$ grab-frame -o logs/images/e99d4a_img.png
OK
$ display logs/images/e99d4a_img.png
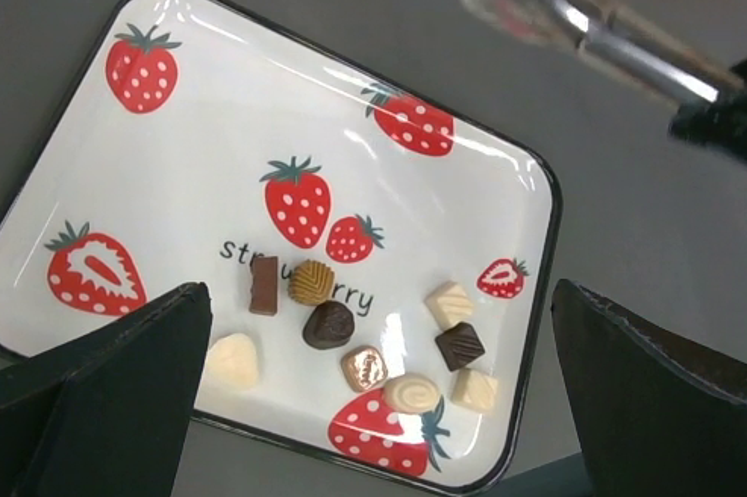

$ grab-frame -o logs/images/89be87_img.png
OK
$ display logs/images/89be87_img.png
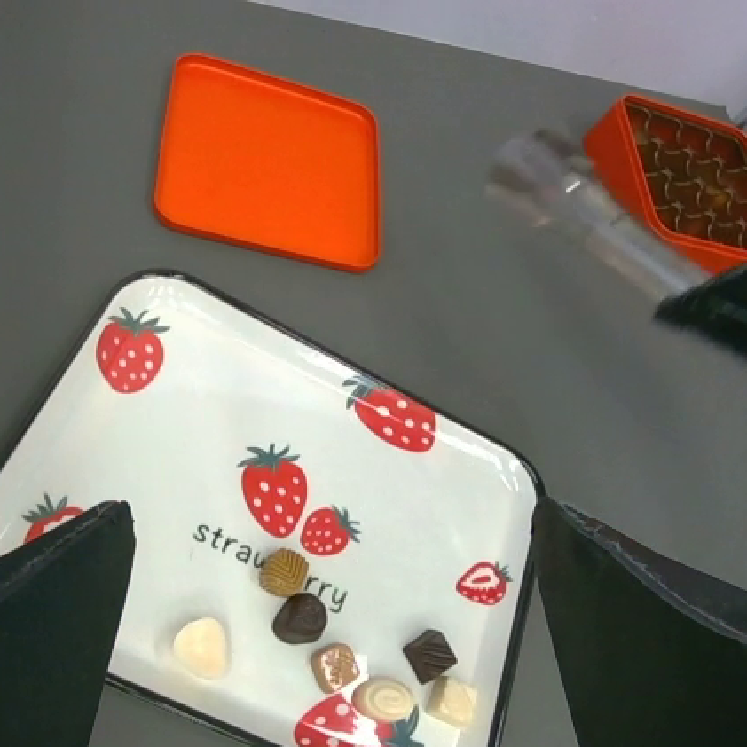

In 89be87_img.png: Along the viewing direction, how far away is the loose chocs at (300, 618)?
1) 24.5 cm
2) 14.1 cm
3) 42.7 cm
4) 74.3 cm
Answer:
3) 42.7 cm
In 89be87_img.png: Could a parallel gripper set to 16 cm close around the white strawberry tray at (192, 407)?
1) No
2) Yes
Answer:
1) No
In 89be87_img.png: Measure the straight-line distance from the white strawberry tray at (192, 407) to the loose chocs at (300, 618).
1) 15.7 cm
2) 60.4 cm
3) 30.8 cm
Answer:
1) 15.7 cm
